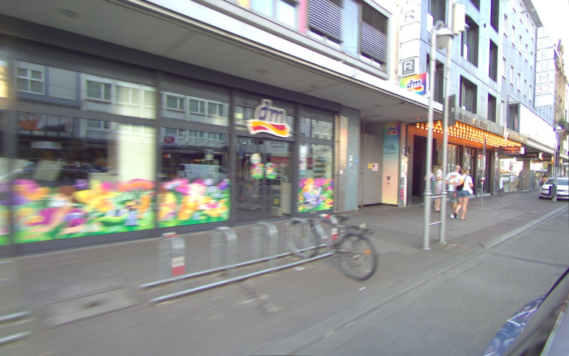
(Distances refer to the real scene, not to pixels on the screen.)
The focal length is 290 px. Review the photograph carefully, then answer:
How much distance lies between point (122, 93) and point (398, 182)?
10575mm

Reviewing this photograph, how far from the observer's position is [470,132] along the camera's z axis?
1483 centimetres

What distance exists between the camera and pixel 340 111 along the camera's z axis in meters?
9.36

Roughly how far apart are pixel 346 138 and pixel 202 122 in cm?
501

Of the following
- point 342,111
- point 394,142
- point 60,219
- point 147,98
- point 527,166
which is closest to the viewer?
point 60,219

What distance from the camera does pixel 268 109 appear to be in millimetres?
7474

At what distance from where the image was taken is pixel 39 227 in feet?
15.2

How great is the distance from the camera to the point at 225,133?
269 inches

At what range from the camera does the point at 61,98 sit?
23.6 feet

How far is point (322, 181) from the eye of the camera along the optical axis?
353 inches

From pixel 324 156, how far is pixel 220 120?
3790 mm

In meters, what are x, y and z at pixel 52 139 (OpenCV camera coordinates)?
(-14.68, -2.16, 18.95)

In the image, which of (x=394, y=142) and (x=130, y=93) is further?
(x=394, y=142)

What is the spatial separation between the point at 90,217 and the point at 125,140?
4.78 feet

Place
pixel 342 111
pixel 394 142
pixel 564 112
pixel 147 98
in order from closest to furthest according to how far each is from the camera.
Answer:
pixel 147 98 < pixel 342 111 < pixel 394 142 < pixel 564 112

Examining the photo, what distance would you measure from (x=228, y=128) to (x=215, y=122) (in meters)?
0.54

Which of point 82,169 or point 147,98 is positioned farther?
point 82,169

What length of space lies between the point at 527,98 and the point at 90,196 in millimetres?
33876

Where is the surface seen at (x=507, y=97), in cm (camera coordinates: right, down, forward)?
(1713, -557, 2220)

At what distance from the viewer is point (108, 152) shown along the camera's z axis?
5.26 metres

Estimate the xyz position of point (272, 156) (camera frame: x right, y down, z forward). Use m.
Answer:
(-0.32, -0.71, 12.06)

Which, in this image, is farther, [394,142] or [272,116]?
[394,142]

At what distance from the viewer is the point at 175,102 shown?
744 centimetres
